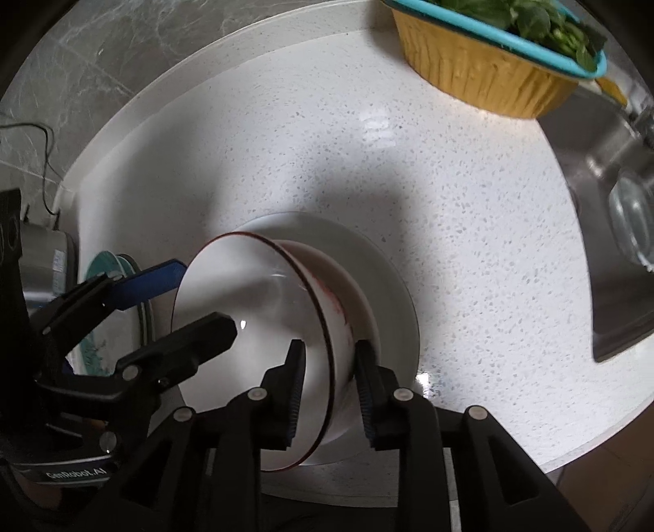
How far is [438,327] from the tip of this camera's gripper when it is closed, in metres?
0.099

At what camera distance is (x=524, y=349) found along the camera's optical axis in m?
0.156

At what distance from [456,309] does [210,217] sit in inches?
10.04

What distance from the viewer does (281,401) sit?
0.257 feet

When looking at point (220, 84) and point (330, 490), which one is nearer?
point (330, 490)

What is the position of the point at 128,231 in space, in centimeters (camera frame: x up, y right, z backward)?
(7.6, -30.5, -28.9)

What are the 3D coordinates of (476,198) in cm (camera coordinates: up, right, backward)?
(7.3, 13.1, -18.1)

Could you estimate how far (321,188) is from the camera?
0.216 meters

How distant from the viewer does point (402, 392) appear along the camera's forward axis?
0.256 ft

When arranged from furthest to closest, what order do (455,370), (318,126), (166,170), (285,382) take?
(166,170) → (318,126) → (455,370) → (285,382)

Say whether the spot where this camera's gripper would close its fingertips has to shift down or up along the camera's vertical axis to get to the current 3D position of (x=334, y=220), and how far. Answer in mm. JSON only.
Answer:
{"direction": "up", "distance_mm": 88}

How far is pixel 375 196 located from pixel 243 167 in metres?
0.147

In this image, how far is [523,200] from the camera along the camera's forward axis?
0.168 m

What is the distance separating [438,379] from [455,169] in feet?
0.595

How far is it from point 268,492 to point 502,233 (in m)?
0.347

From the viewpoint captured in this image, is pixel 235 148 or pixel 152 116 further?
pixel 152 116

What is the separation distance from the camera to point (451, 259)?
182mm

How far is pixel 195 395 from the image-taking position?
14.2 cm

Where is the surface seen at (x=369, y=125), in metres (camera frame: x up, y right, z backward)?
(0.156, 0.043, -0.212)

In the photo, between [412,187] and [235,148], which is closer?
[412,187]

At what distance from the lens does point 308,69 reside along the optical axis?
24.2cm

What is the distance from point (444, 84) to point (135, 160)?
49.8 cm

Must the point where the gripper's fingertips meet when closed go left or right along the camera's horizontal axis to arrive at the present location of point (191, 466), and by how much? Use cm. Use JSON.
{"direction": "left", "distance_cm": 3.9}

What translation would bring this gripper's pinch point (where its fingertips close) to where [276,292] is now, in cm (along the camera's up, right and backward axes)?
(2.9, -3.6, -3.9)

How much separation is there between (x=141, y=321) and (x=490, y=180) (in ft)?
1.293

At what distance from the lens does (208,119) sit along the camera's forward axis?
0.272 metres

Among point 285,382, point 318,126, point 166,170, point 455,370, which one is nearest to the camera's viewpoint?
point 285,382
